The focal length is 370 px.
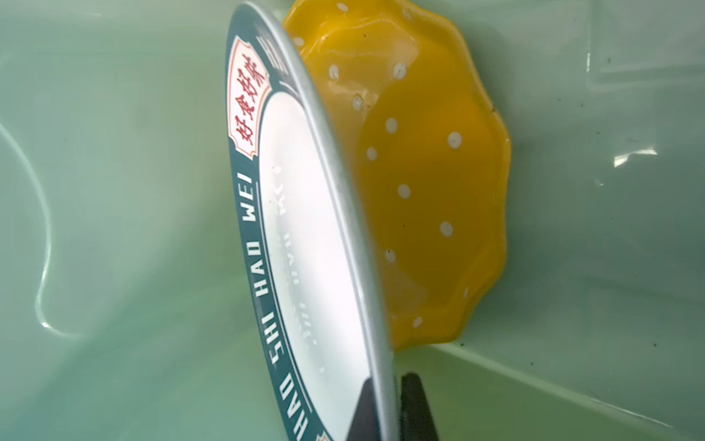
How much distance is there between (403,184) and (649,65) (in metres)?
0.107

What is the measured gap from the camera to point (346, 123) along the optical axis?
0.624ft

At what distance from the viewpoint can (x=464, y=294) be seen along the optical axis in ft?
0.587

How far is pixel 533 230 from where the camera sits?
6.92 inches

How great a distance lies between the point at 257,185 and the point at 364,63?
0.077 m

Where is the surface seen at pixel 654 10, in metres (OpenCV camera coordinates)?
(0.113, -0.073, 0.126)

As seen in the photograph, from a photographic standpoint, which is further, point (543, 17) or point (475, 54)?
point (475, 54)

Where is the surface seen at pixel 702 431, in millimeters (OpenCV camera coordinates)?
(143, 80, 151)

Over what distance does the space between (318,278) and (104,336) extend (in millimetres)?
174

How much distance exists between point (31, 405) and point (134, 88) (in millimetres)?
176

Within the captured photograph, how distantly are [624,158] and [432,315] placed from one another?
106 mm

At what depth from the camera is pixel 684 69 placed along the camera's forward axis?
125 mm

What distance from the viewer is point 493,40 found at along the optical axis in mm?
168

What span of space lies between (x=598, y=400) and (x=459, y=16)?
18.4cm

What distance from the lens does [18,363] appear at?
0.223 m

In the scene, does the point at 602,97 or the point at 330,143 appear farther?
the point at 602,97

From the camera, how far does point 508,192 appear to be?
0.591ft

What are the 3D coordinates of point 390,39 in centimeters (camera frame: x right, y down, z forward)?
(1.9, -8.1, 17.0)

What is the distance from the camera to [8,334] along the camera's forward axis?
0.714 ft

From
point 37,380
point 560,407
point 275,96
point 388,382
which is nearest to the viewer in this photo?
point 388,382

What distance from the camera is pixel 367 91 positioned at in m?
0.181

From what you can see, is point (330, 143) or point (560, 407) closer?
point (330, 143)

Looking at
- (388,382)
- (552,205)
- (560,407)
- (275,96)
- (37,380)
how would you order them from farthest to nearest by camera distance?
1. (37,380)
2. (560,407)
3. (552,205)
4. (275,96)
5. (388,382)
